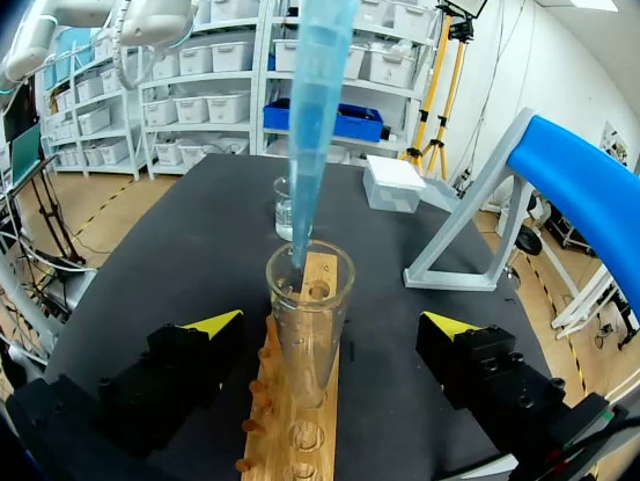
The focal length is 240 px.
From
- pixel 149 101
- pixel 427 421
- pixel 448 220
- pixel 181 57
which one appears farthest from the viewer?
pixel 149 101

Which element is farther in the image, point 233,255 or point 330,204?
point 330,204

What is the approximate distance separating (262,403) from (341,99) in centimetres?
223.0

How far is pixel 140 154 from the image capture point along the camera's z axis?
1.981 m

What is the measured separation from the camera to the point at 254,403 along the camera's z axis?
0.180m

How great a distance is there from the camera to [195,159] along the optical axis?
5.957 ft

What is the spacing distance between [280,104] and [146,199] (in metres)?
1.424

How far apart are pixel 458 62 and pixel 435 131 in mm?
784

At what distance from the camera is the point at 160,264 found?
304 mm

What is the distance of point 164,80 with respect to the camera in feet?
4.514

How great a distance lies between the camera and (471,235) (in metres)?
0.435

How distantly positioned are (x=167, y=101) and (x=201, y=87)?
1.501ft

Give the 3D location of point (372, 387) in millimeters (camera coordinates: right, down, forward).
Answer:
(51, 151, 213)

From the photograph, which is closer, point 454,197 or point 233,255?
point 233,255

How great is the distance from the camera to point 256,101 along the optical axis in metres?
1.520

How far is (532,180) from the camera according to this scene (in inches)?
6.10

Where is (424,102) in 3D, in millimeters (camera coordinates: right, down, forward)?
(706, -942, 1371)

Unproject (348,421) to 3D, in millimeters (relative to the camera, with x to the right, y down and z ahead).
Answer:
(24, 172, 185)

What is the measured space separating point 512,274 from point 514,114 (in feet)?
5.601

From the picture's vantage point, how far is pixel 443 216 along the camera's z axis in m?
0.479

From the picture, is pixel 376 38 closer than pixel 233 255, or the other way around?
pixel 233 255

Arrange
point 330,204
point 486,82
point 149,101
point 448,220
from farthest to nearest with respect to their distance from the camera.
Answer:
point 149,101 > point 486,82 > point 330,204 > point 448,220

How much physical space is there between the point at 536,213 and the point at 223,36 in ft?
11.516
